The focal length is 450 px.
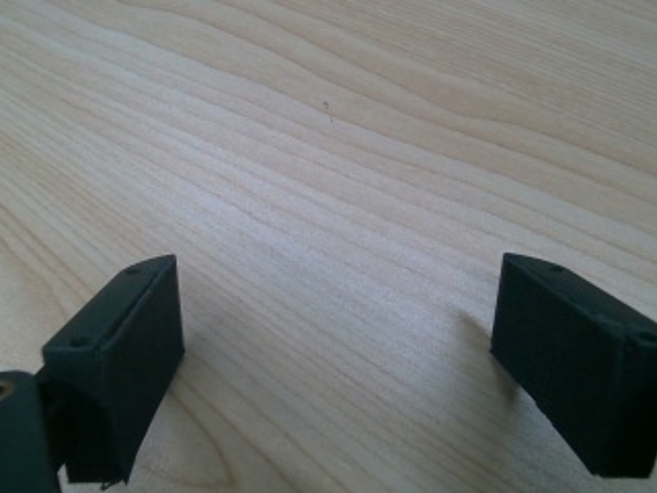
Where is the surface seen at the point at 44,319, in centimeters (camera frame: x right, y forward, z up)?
(-6.9, 10.3, -1.8)

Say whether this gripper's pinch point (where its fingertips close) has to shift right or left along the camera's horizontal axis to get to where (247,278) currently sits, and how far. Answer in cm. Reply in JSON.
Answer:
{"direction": "left", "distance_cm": 2.2}

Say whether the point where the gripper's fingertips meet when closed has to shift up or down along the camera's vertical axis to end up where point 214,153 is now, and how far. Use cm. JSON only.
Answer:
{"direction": "up", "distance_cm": 3.5}

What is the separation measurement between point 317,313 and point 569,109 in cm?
10.8

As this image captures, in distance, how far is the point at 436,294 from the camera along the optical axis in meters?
0.113

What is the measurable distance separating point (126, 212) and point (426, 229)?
0.082 metres

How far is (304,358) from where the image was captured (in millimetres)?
103

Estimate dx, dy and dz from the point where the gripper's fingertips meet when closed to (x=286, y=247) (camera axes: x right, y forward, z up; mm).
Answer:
(-13, 5, 6)

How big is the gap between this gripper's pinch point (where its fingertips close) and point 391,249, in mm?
17

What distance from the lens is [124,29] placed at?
16.0 centimetres

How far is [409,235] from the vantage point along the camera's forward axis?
0.122 metres

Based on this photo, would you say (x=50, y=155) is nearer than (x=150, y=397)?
No

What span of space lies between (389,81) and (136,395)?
12.6 cm

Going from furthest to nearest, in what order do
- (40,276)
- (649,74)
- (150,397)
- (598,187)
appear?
(649,74) > (598,187) > (40,276) > (150,397)

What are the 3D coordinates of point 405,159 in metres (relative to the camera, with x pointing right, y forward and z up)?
(0.023, 0.135, 0.026)

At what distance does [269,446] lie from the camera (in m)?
0.093

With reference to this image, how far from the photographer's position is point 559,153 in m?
0.139

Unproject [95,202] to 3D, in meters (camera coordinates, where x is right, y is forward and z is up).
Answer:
(-0.066, 0.121, 0.012)

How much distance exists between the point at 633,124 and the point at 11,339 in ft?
0.616

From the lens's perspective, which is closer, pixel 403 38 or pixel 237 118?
pixel 237 118

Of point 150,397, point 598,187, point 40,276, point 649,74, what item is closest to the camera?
point 150,397

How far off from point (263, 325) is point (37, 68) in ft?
0.407

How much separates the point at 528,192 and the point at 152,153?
111 mm

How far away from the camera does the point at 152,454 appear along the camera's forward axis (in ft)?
0.297

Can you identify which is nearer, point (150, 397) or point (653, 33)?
point (150, 397)

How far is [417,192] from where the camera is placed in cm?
12.9

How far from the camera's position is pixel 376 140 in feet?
0.453
